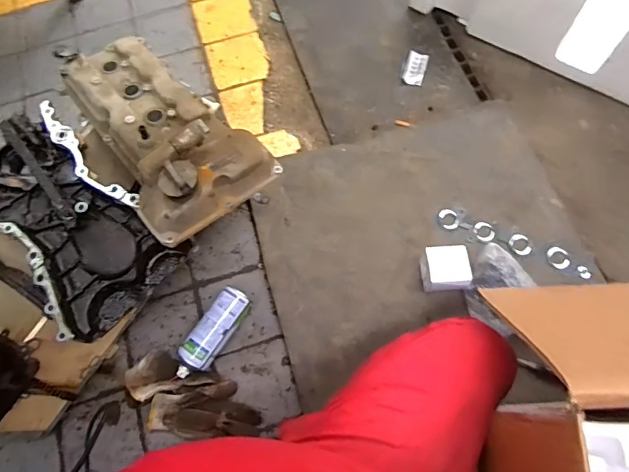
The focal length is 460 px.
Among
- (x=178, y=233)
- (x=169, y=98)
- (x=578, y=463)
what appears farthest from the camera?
(x=169, y=98)

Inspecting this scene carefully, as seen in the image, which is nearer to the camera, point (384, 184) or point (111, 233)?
point (111, 233)

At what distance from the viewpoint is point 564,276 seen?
0.922 metres

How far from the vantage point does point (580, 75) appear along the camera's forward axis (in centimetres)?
105.6

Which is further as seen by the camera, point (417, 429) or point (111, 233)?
point (111, 233)

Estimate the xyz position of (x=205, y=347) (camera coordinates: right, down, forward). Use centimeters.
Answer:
(-20.3, 20.8, 85.8)

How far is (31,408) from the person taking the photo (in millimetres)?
796

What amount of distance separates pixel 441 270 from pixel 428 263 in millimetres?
27

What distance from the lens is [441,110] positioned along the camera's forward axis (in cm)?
109.6

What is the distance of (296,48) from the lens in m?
1.202

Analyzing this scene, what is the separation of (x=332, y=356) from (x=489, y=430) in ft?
1.121

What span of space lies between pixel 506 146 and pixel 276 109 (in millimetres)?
548

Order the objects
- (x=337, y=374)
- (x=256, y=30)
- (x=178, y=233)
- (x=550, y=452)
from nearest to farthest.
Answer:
(x=550, y=452), (x=178, y=233), (x=337, y=374), (x=256, y=30)

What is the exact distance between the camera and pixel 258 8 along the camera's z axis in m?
1.238

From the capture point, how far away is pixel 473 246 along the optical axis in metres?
0.959

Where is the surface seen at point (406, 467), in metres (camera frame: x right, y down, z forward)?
(0.109, 0.273, 0.542)

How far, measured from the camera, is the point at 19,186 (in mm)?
765

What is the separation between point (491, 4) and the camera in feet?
3.510

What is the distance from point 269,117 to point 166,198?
528 mm

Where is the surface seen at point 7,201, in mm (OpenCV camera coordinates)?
(-512, -58, 768)

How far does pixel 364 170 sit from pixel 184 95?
428mm

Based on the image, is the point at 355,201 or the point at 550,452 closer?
the point at 550,452

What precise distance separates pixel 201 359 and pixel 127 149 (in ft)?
1.300
